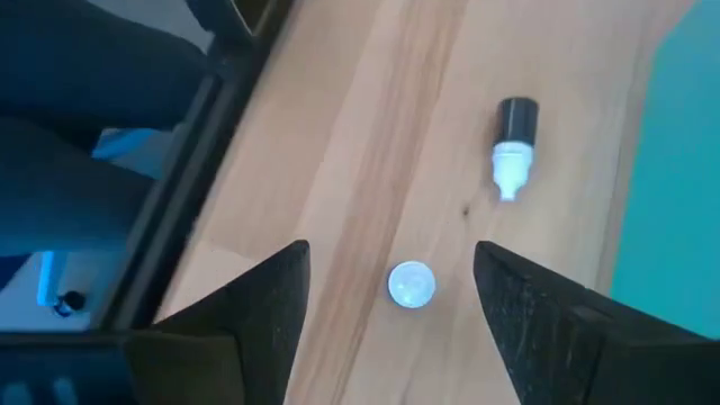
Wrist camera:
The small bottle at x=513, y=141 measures 1.6 centimeters across.
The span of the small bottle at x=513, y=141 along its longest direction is 4.8 centimeters.
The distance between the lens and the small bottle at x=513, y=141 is 16.5 centimeters.
